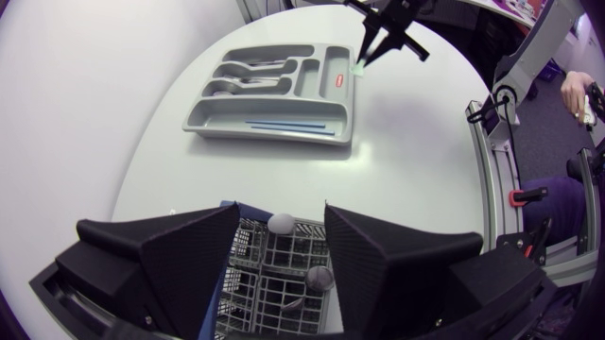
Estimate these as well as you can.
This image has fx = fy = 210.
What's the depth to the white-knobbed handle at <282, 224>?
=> 20.0 centimeters
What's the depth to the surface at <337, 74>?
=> 47.6 centimeters
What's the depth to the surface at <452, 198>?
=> 28.9 centimeters
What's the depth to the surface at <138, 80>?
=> 53.2 centimeters
